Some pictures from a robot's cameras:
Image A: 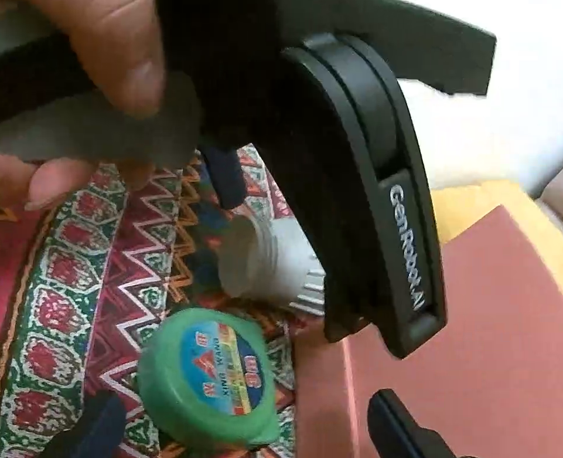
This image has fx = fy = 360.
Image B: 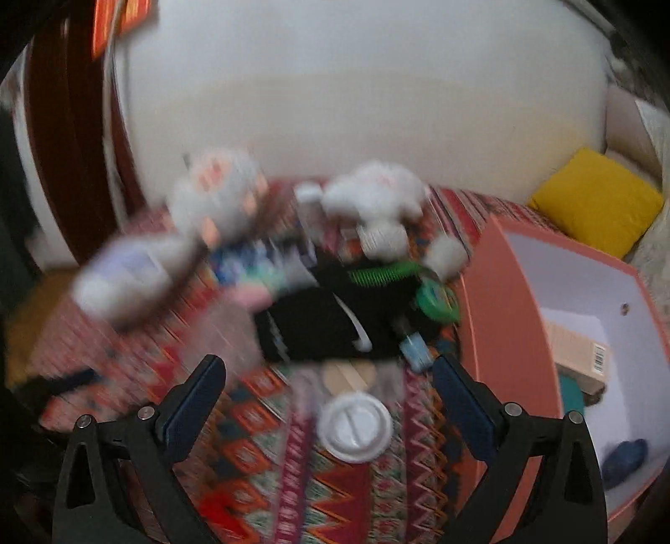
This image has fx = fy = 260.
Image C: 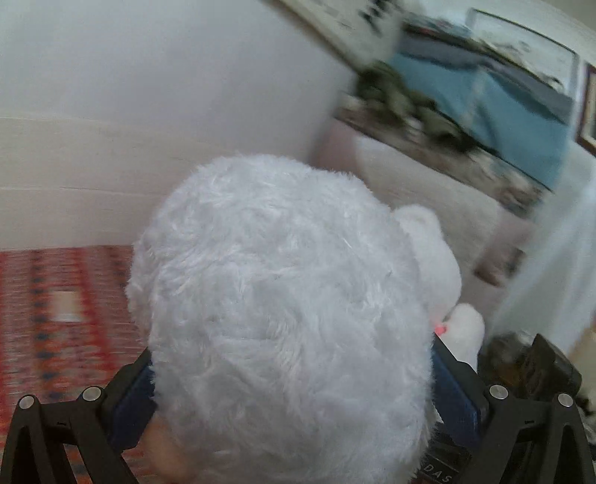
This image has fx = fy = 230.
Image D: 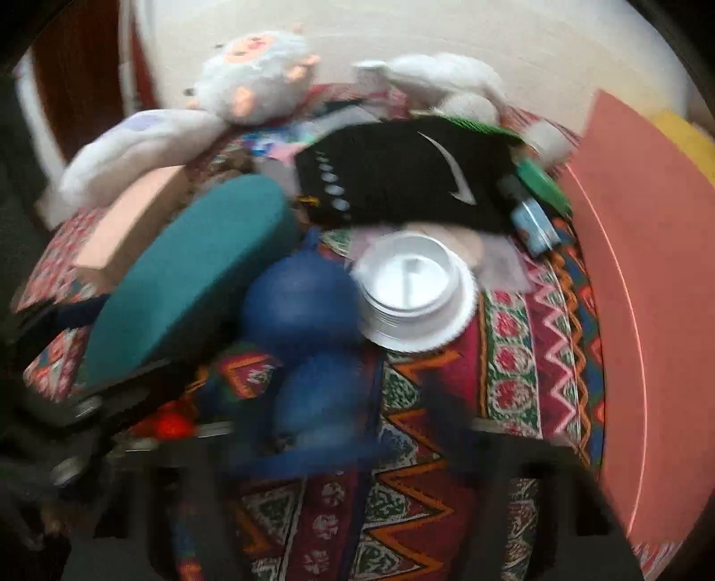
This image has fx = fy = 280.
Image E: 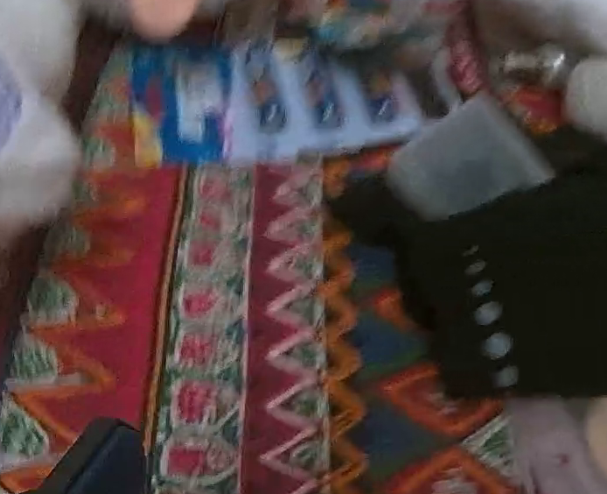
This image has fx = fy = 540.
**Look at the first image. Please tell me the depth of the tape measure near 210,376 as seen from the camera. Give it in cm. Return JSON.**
{"answer_cm": 11.6}

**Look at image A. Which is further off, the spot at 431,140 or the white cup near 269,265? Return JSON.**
{"answer": "spot at 431,140"}

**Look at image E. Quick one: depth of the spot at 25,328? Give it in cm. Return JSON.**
{"answer_cm": 19.8}

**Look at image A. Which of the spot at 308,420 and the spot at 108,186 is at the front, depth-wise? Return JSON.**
{"answer": "spot at 308,420"}

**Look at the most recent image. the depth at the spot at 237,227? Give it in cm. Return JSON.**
{"answer_cm": 24.6}

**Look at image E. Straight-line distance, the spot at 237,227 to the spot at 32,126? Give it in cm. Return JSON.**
{"answer_cm": 10.2}

